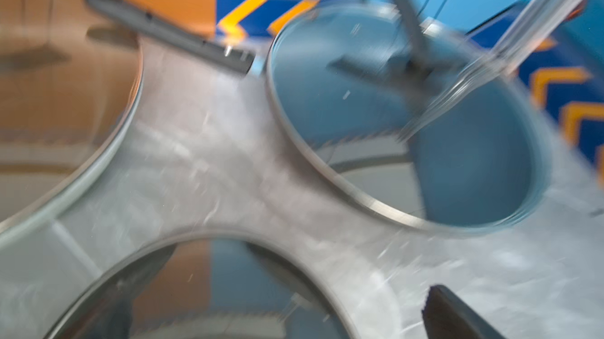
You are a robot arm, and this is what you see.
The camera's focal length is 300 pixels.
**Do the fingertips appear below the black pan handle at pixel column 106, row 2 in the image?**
Yes.

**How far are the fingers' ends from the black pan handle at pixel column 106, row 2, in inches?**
My estimate: 11.6 in.

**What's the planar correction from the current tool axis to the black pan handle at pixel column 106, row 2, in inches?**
Shift 6.3 in left and 2.4 in up.

